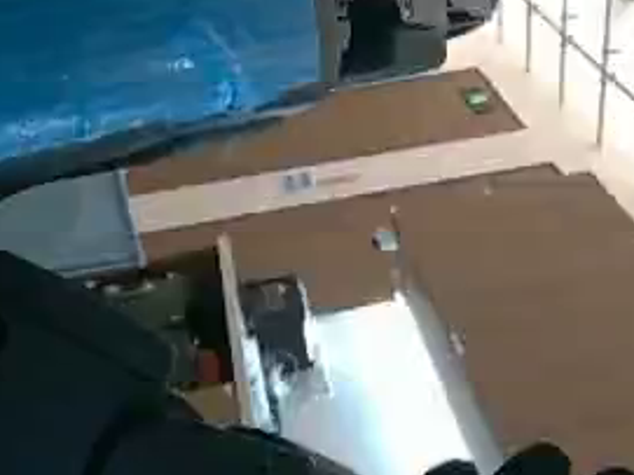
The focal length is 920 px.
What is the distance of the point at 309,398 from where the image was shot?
3151mm

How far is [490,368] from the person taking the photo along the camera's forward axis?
9.651 feet

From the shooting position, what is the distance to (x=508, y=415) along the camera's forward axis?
9.088 ft

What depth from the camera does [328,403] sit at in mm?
3133
